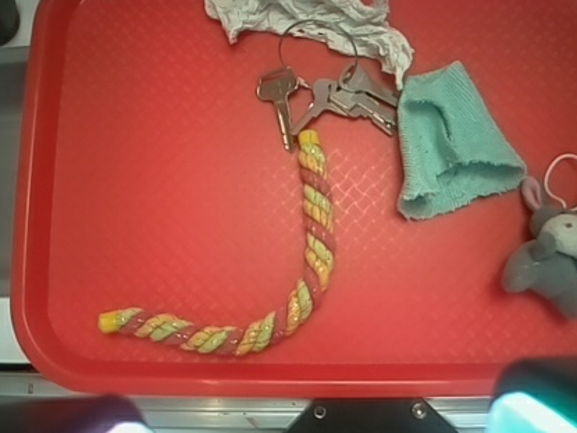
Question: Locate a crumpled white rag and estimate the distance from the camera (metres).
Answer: x=301, y=2, 0.302 meters

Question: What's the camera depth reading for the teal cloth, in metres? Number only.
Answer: 0.269

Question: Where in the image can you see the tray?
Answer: x=141, y=134

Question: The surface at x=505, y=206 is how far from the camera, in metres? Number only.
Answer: 0.281

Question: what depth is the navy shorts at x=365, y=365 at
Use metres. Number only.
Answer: no navy shorts in view

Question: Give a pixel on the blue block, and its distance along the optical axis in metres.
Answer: not in frame

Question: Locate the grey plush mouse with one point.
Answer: x=555, y=252

